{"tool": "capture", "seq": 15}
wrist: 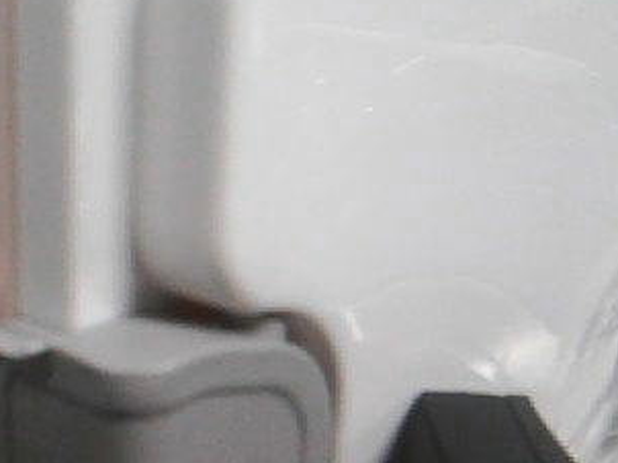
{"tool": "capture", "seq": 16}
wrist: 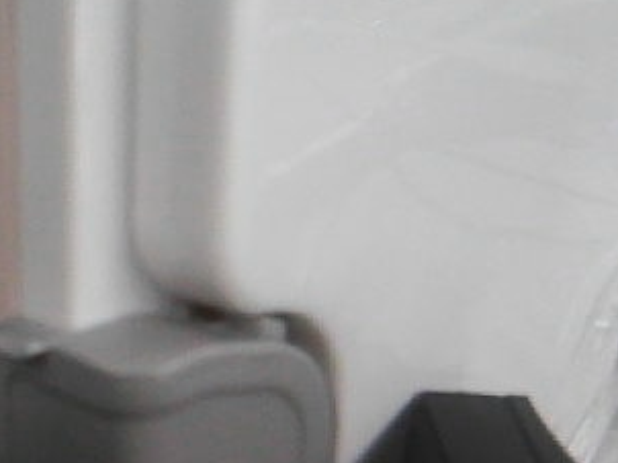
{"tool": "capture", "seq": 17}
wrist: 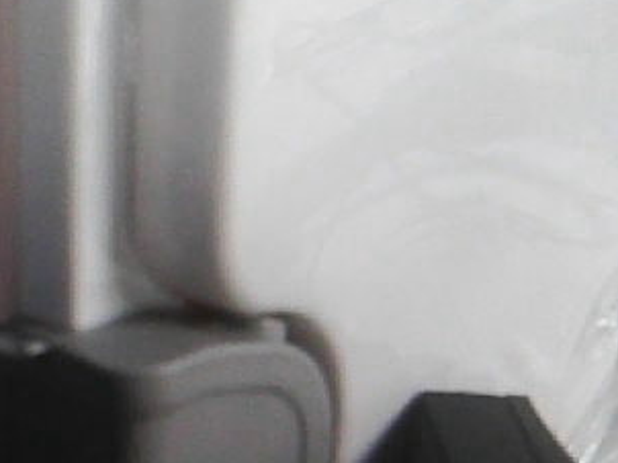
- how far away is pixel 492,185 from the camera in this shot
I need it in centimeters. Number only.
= 12.1
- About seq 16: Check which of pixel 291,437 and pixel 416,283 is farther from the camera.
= pixel 416,283
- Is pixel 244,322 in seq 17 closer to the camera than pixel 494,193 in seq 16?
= yes
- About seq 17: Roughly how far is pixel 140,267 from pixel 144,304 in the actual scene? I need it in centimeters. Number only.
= 0.4
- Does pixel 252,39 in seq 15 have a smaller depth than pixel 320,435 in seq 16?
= yes
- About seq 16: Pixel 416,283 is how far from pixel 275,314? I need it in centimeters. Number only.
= 2.5
